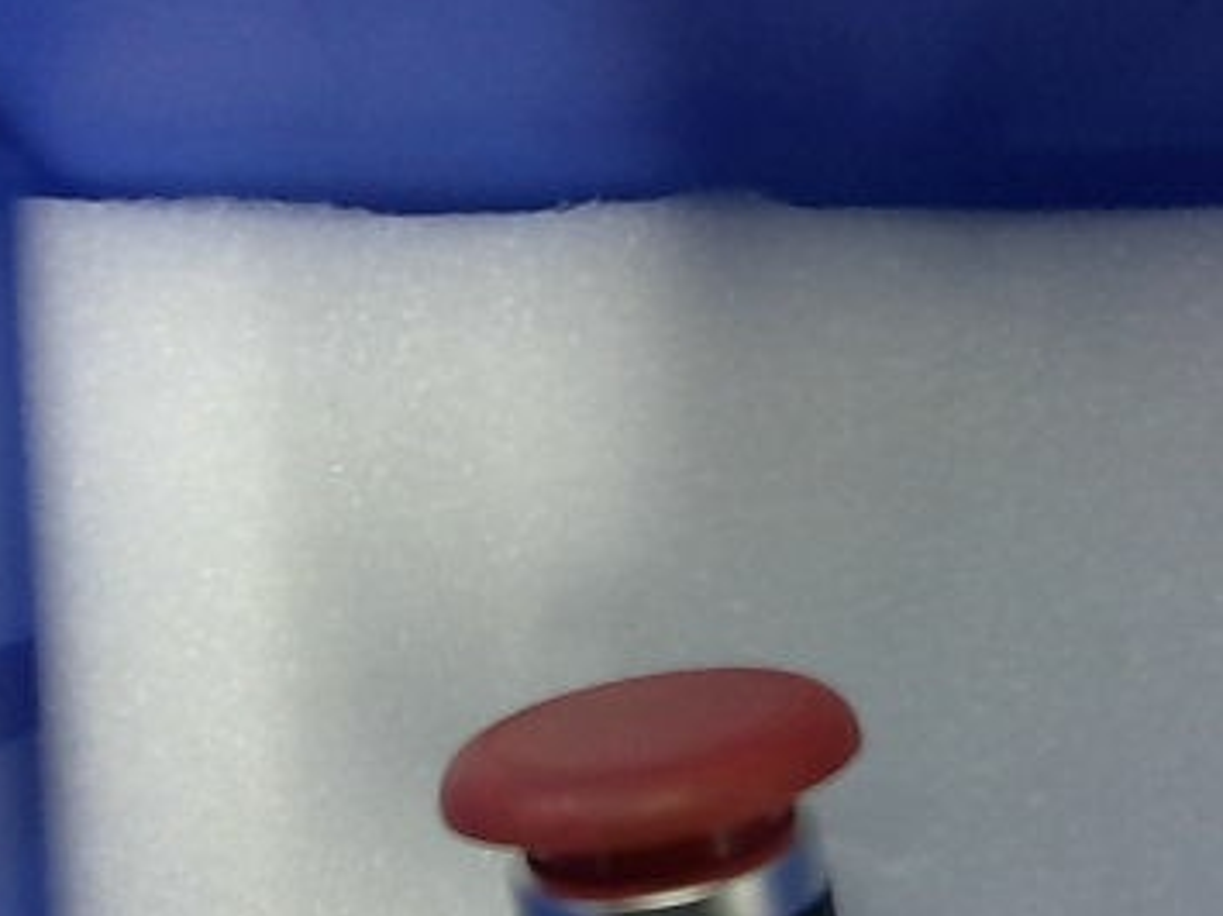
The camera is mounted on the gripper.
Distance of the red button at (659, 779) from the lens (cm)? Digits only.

14.2

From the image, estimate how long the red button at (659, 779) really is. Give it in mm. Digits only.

40

